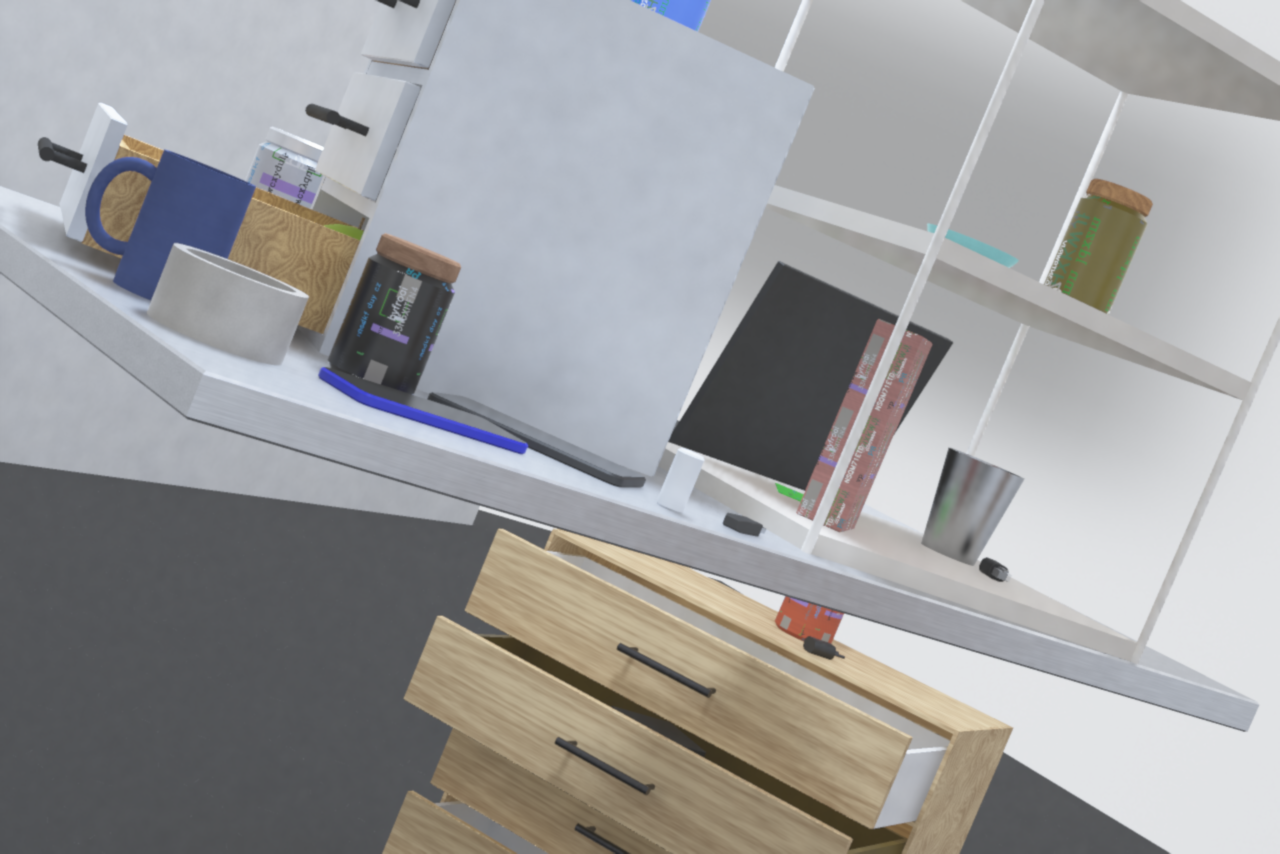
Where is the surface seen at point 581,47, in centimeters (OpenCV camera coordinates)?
(-4.4, -28.4, 149.4)

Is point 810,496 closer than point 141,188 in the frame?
No

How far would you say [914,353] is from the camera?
1.559 m

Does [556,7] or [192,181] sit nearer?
[192,181]

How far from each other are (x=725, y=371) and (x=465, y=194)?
39.6 centimetres

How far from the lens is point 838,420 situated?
1.572 meters

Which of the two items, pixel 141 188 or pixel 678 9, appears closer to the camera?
pixel 141 188

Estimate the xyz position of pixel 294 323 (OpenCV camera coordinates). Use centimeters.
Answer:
(-22.5, -6.7, 129.9)

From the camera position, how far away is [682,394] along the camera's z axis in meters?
1.572

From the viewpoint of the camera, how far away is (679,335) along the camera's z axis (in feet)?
5.124

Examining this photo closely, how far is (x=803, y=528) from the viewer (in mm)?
1502

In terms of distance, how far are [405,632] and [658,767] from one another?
8.225 feet

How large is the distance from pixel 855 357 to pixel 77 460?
365.3 cm

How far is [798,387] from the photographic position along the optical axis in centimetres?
189.0

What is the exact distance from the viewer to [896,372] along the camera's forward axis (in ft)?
5.125

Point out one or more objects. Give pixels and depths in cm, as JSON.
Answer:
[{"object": "phone", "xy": [547, 443], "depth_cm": 142.3}, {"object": "jar", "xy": [395, 314], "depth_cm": 136.8}]

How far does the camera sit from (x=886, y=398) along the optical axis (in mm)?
1564

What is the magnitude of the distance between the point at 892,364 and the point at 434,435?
440 mm
